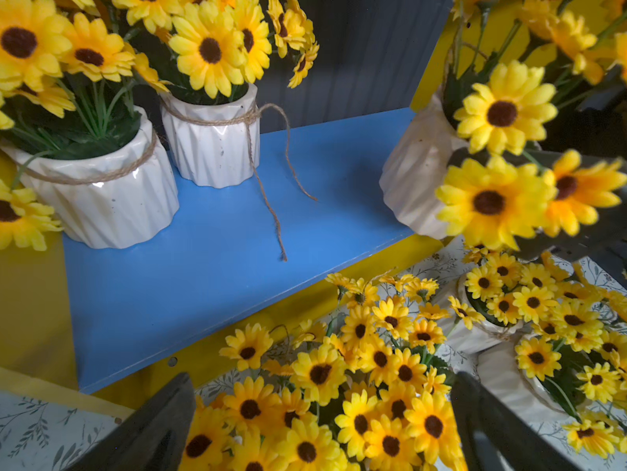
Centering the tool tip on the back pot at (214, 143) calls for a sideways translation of ninety-six millimetres to the left.
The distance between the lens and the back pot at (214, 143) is two hundred thirty-eight millimetres.
